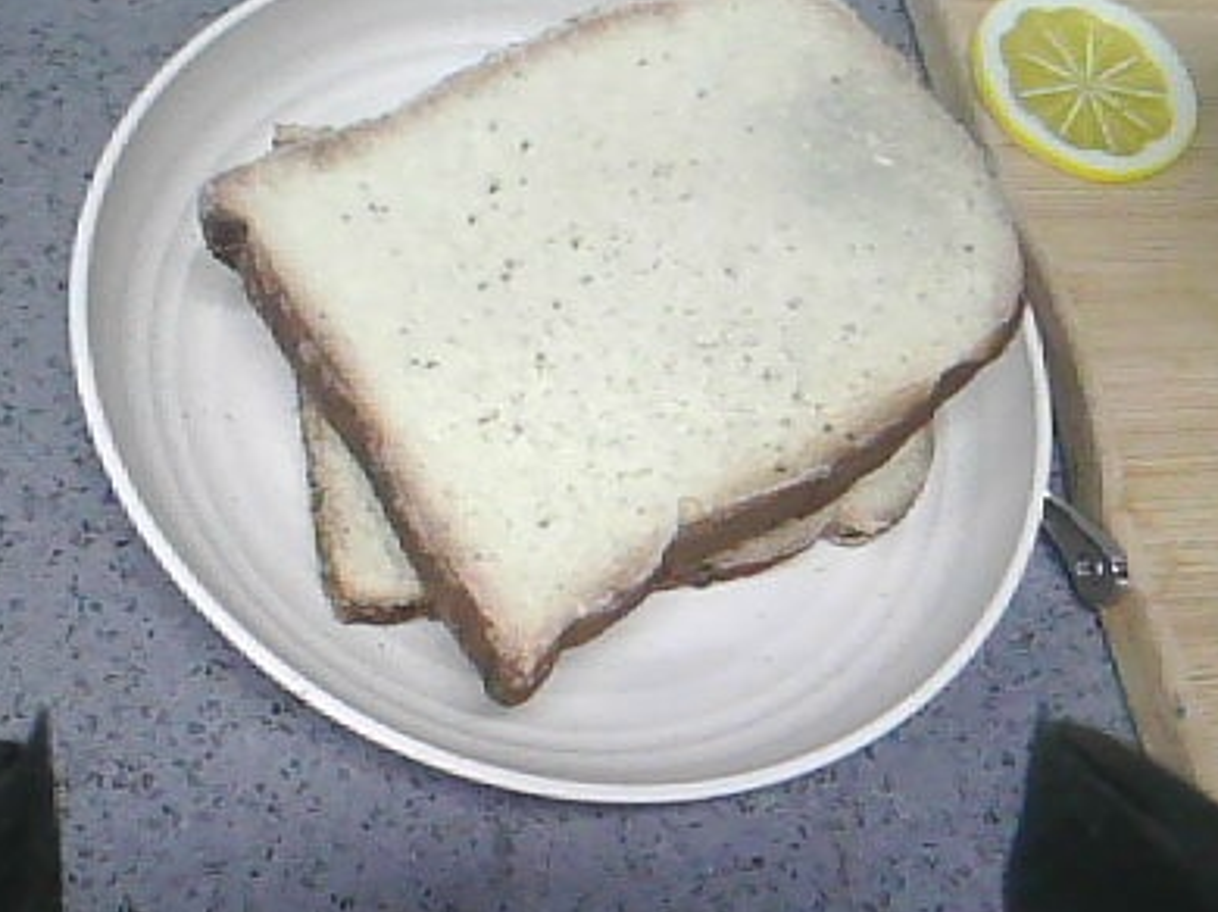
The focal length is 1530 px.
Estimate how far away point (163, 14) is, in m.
0.353
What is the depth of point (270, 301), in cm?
28.0
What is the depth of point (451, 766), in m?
0.254
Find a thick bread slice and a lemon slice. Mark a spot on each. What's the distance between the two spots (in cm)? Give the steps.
Thick bread slice: at (613, 301), depth ≈ 28.1 cm
Lemon slice: at (1079, 76), depth ≈ 38.5 cm
Offset across the image ≈ 13.9 cm
Depth offset = 38.5 − 28.1 = 10.4 cm
Total distance = √(offset across the image² + depth offset²) = √(13.9² + 10.4²) = 17.4 cm
